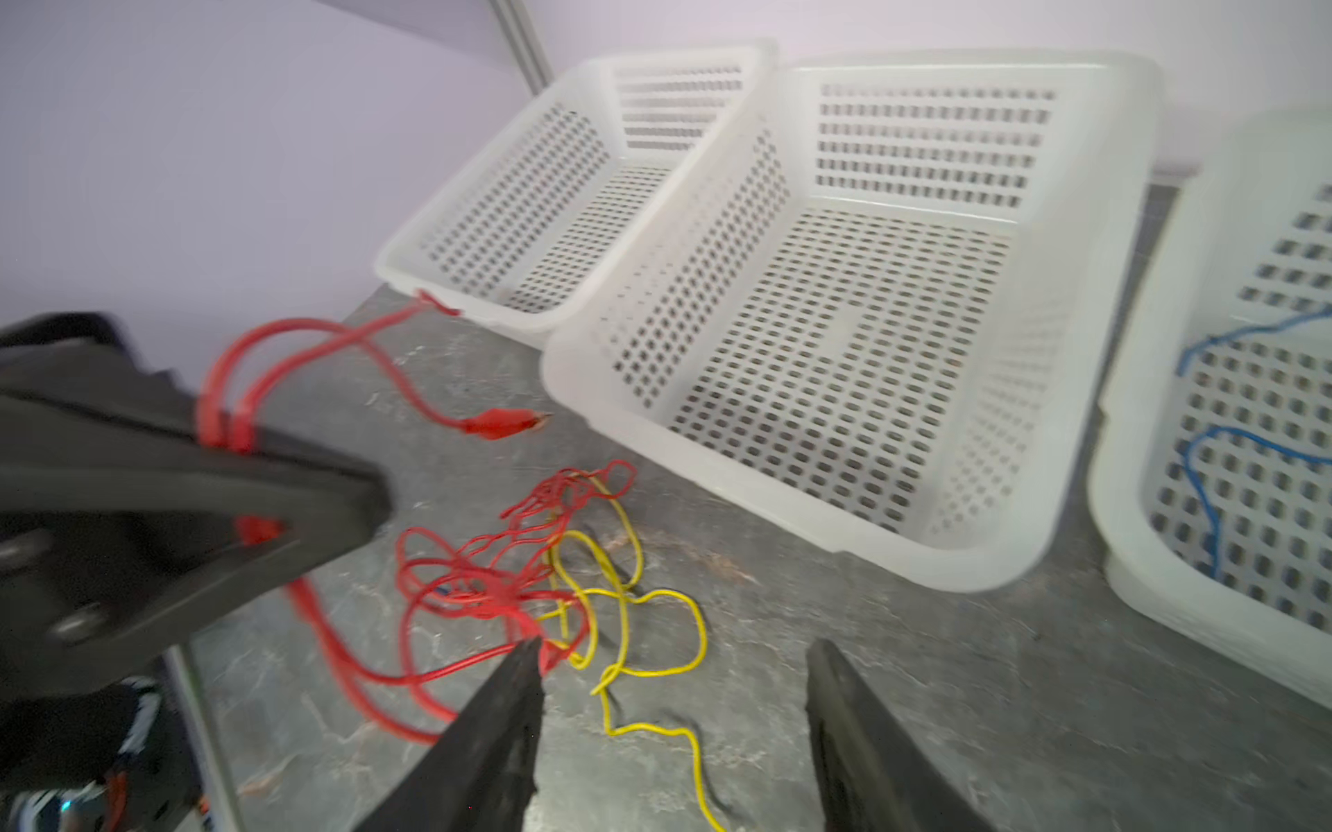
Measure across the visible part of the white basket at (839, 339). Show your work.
Physical size ≈ 26.0 cm
Edge pixels: (654, 216), (1103, 342)
Size in the image = sqrt((1103 - 654)^2 + (342 - 216)^2) = 466 px
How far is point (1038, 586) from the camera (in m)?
0.246
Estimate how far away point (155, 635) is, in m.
0.110
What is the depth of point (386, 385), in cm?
49.7
